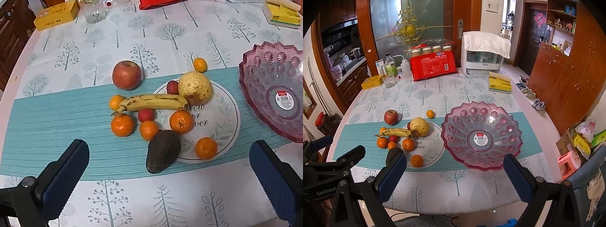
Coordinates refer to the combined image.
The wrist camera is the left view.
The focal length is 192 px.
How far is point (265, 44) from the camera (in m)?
0.422
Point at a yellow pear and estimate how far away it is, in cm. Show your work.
Pixel: (195, 87)
Opposite edges: (182, 75), (208, 100)
Apparent size = sqrt((208 - 182)**2 + (100 - 75)**2) = 36 px
True size ~ 7.3 cm
Depth = focal length * true size / apparent size = 192 * 7.3 / 36 = 38.9 cm
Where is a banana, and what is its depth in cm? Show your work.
Pixel: (156, 101)
Opposite edges: (119, 104), (186, 100)
Apparent size = sqrt((186 - 119)**2 + (104 - 100)**2) = 67 px
True size ~ 13.1 cm
Depth = focal length * true size / apparent size = 192 * 13.1 / 67 = 37.5 cm
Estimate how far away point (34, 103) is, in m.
0.424
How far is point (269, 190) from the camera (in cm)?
7.7
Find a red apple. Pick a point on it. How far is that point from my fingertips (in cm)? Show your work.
Where the fingertips would meet: at (166, 137), depth ~ 13.1 cm
Red apple: at (127, 75), depth ~ 40.3 cm
Forward = object depth - fingertip depth = 40.3 - 13.1 = 27.2 cm
Right of the fingertips ~ -8.5 cm
Down from the fingertips ~ -6.1 cm
Total distance = sqrt(forward**2 + right**2 + down**2) = sqrt(27.2**2 + (-8.5)**2 + (-6.1)**2) = 29.1 cm
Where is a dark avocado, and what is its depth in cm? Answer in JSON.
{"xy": [164, 151], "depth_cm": 29.8}
